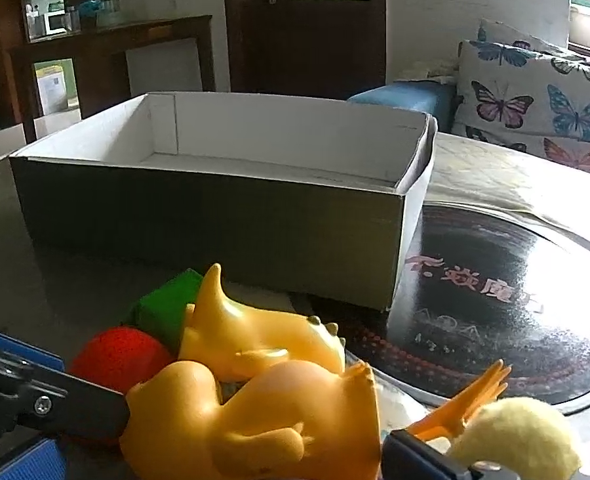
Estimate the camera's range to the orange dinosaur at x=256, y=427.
around 14.1 centimetres
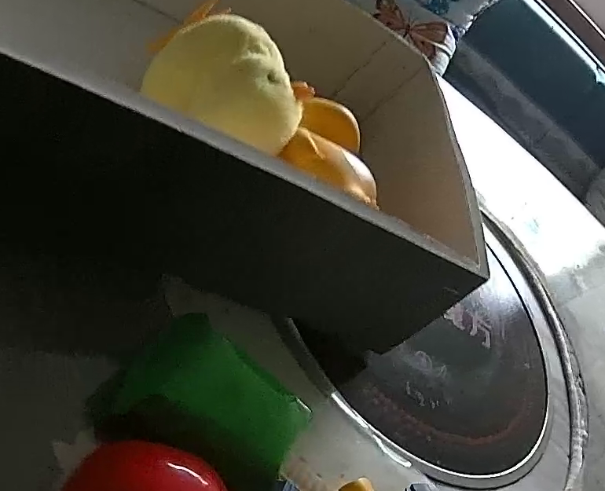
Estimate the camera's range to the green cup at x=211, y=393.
around 17.5 centimetres
